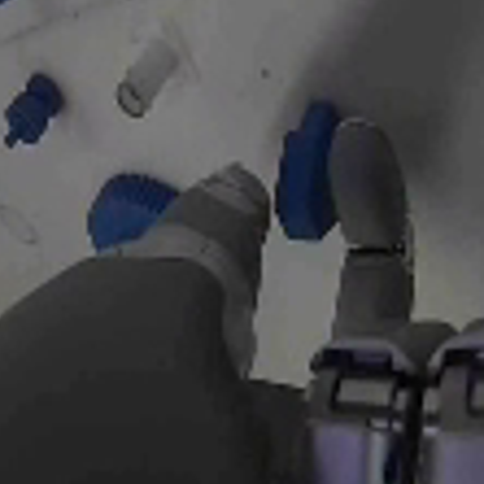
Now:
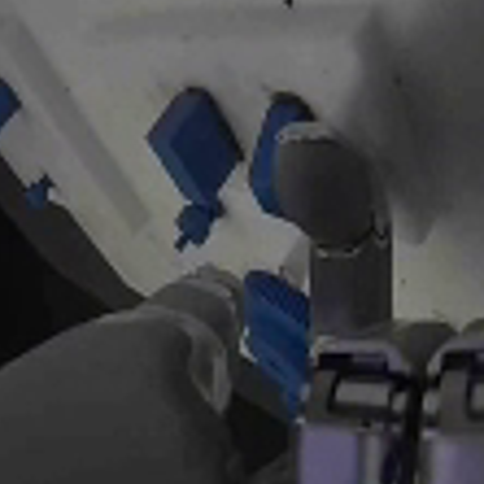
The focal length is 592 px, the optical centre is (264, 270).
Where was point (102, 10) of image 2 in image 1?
out of view
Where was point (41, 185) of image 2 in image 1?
out of view
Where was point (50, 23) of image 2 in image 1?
out of view
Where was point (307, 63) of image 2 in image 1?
out of view
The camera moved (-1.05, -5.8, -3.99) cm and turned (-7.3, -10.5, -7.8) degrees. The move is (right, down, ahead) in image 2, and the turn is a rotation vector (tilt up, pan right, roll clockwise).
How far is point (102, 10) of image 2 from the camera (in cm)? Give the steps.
Match in image 1: out of view, so can't triangulate
Estimated depth ≈ 17.9 cm
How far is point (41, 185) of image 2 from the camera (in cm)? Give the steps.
Match in image 1: out of view, so can't triangulate
Estimated depth ≈ 32.0 cm
